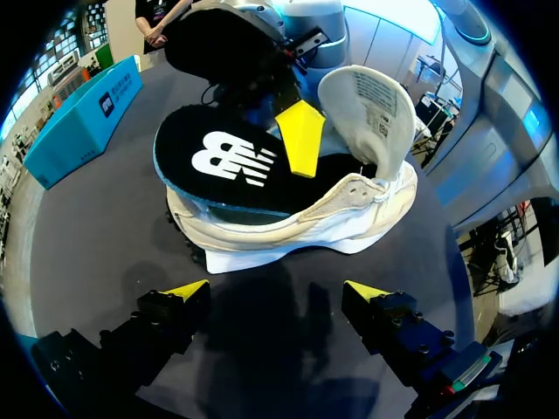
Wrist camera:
The picture puts the point at <402, 191> at a depth of 6.6 inches.
Comparing how far the white sneaker seen at <288, 231> and the point at <146, 144> are from the camera, the nearer is the white sneaker seen at <288, 231>.
The distance from the camera to the point at <191, 344> is 5.4 inches.
Depth comparison of the point at <336, 301> and the point at <429, 256>: the farther is the point at <429, 256>.
From the lens, the point at <424, 125> is about 57.7 inches away.
The distance from the camera to the point at <317, 343> is 5.9 inches.
